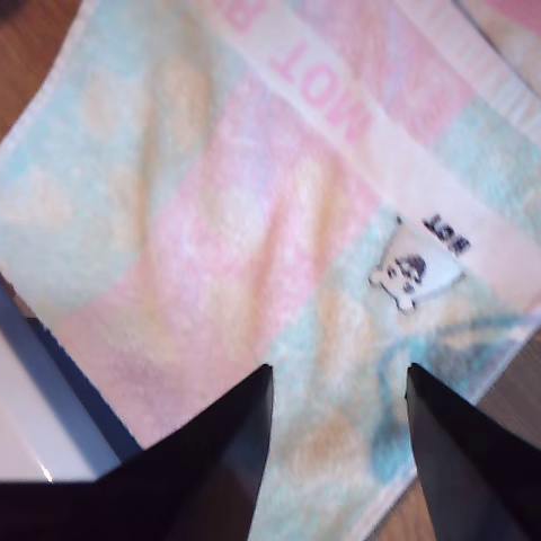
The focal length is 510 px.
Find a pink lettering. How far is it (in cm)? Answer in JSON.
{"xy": [320, 85], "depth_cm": 21.8}
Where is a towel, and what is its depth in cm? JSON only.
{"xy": [322, 191], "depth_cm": 21.6}
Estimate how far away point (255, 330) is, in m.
0.229
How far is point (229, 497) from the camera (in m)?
0.093
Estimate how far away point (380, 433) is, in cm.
21.3
